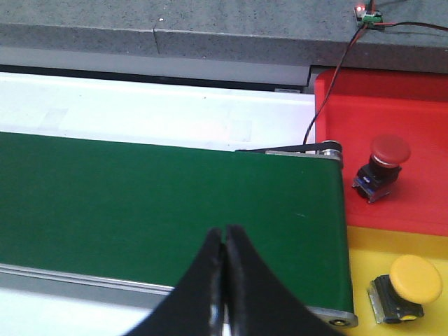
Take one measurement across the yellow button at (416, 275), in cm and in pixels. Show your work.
Physical size ~ 3.7 cm
Opposite edges: (410, 301), (422, 257)
Size in pixels = sqrt((422 - 410)**2 + (301 - 257)**2) = 46 px
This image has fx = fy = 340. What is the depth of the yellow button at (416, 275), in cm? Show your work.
Distance = focal length * physical size / size in pixels = 340 * 3.7 / 46 = 27.3 cm
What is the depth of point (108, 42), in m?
0.498
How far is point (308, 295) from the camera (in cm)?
26.9
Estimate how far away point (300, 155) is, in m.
0.355
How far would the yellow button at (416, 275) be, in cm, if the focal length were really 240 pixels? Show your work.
Distance = focal length * physical size / size in pixels = 240 * 3.7 / 46 = 19.3 cm
